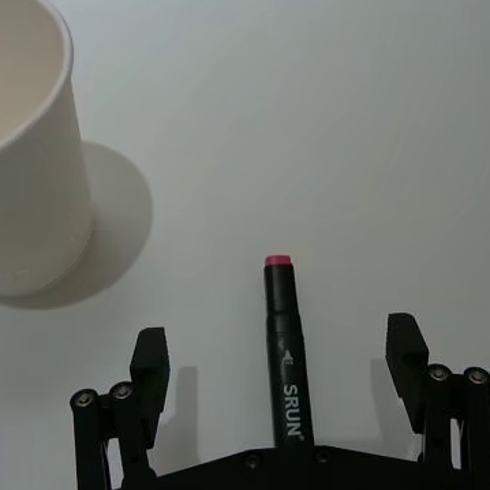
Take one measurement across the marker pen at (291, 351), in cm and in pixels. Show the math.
Real span ≈ 1.5 cm
Opposite edges: (268, 353), (305, 350)
Span in pixels = sqrt((305 - 268)^2 + (353 - 350)^2) = 37 px
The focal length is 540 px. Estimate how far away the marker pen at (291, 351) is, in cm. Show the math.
Distance = focal length * real span / span in pixels = 540 * 1.5 / 37 = 21.9 cm
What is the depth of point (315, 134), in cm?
29.6
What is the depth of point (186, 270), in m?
0.260
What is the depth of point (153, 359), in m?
0.153
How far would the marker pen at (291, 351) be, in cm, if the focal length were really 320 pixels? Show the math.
Distance = focal length * real span / span in pixels = 320 * 1.5 / 37 = 13.0 cm
